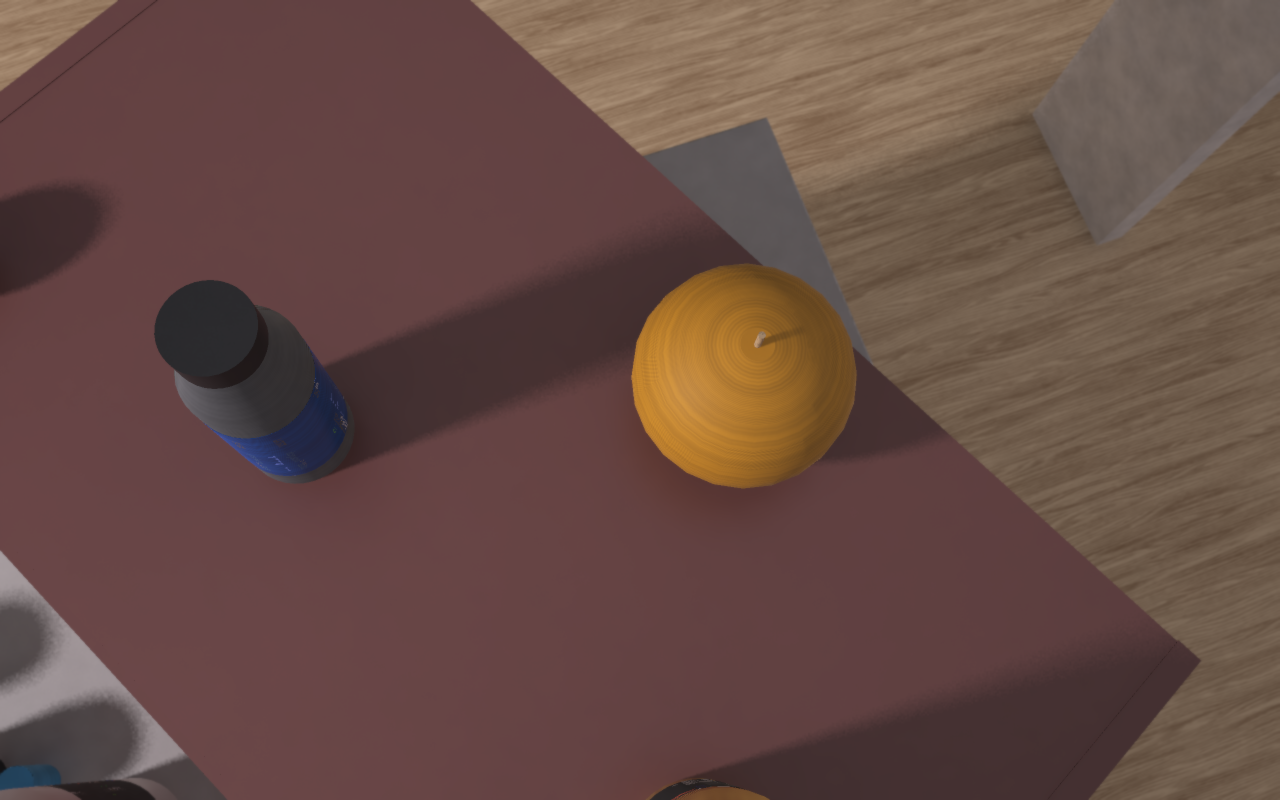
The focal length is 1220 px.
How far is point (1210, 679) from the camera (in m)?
1.534
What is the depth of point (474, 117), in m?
0.521
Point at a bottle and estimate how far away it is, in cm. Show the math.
Position in the image: (254, 381)
Edges: (209, 426), (300, 335)
Span in pixels = √((300 − 209)² + (426 − 335)²) = 129 px
Actual span ≈ 4.0 cm
Distance = focal length × actual span ÷ span in pixels = 1220 × 4.0 ÷ 129 = 37.8 cm
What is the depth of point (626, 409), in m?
0.490
